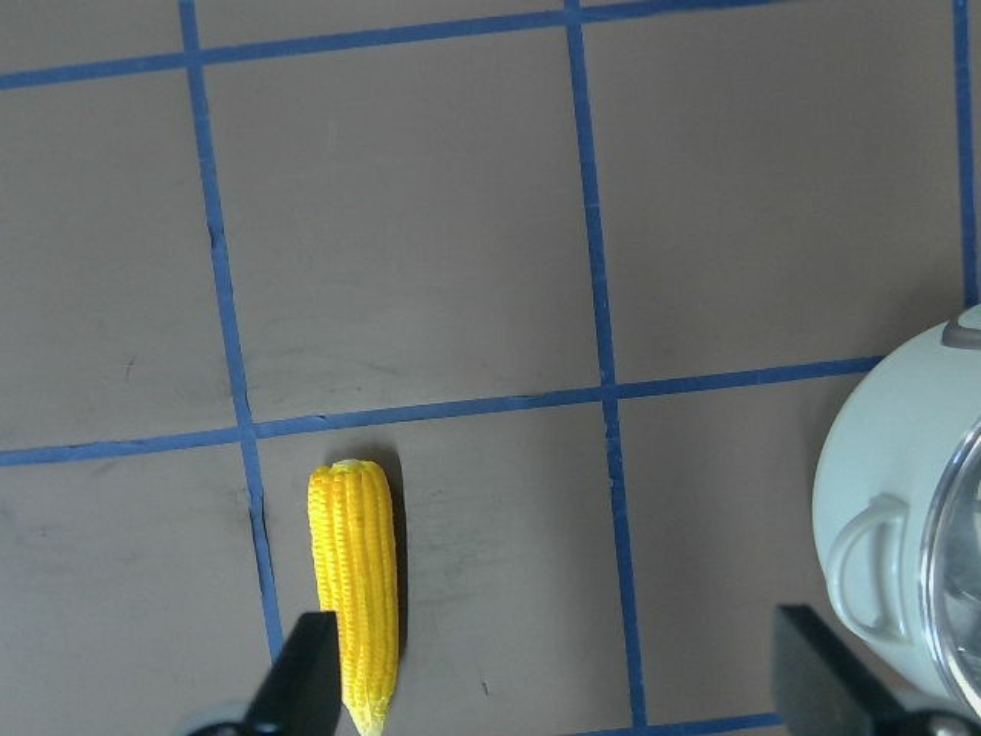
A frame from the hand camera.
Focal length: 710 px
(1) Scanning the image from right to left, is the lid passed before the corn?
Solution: yes
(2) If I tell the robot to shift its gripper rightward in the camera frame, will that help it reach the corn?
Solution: no
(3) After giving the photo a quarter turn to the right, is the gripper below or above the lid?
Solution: above
